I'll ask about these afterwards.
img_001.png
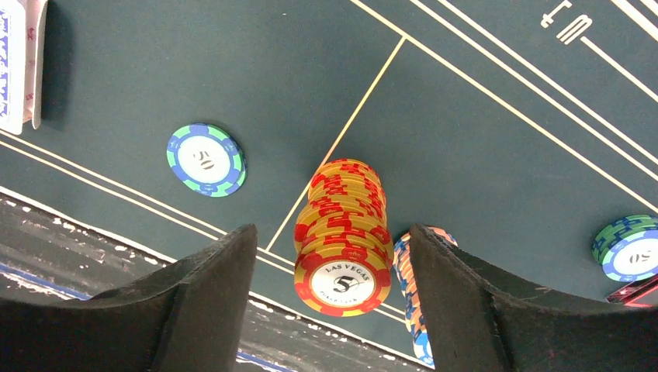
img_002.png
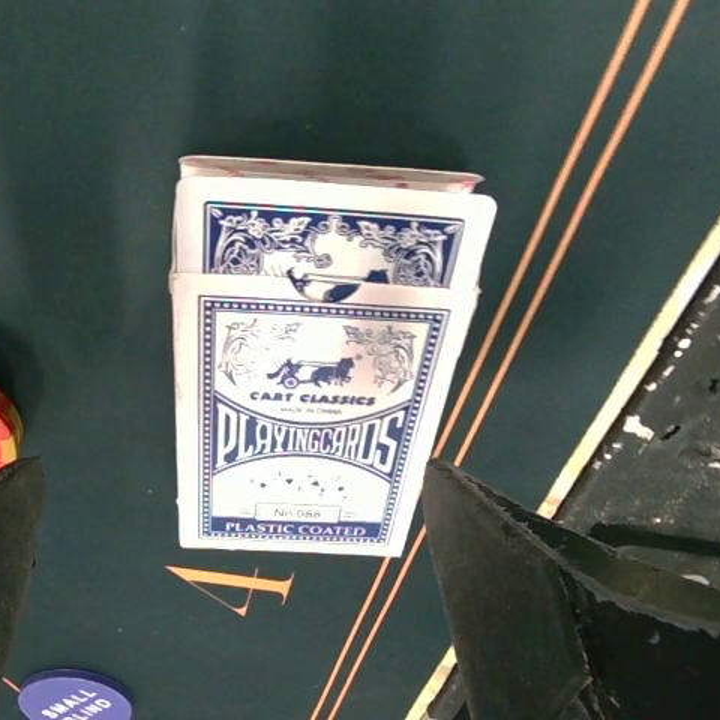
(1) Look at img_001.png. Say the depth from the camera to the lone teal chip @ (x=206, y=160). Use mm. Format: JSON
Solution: {"estimate_mm": 179}
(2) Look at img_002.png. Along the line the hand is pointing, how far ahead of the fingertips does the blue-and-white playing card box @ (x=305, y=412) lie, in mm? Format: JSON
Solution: {"estimate_mm": 15}
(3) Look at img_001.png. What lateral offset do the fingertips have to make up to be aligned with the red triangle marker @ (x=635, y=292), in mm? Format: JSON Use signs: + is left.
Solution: {"left_mm": -199}
